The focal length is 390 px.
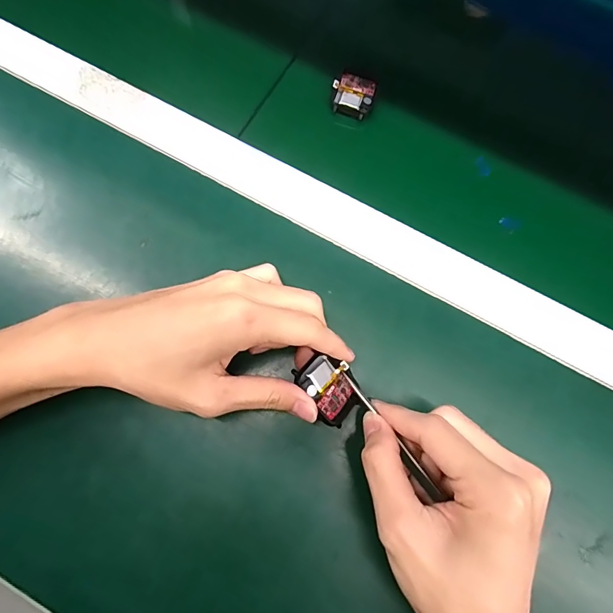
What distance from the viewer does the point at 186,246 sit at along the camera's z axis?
29.8 cm

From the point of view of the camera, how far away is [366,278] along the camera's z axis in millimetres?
298

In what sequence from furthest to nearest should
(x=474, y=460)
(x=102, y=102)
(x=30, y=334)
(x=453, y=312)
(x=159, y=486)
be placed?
(x=102, y=102) > (x=453, y=312) > (x=159, y=486) > (x=30, y=334) > (x=474, y=460)

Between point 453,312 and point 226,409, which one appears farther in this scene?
point 453,312

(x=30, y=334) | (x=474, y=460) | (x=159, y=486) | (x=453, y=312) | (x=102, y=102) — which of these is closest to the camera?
(x=474, y=460)

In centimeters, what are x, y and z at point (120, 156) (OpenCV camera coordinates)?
(-14.9, -12.0, 31.5)

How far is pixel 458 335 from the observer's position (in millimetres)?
287

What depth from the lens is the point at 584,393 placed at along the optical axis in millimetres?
276

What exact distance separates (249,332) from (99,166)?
0.209 metres

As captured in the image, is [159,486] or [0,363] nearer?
[0,363]

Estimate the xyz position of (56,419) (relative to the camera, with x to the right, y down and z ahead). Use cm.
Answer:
(-16.6, 7.5, 26.2)

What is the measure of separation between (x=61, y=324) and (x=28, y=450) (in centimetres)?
9.8

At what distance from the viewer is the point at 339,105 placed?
1.095 feet

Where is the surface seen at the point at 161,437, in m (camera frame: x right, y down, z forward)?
(-0.096, 0.087, 0.261)

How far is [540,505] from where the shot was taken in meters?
0.198

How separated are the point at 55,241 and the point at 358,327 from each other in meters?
0.236

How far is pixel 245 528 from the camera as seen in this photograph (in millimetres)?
253

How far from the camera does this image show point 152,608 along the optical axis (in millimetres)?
237

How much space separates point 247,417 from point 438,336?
0.148m

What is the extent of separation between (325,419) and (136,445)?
0.414ft

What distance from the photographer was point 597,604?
9.75 inches

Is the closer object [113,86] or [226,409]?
[226,409]

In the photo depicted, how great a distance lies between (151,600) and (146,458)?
0.082m
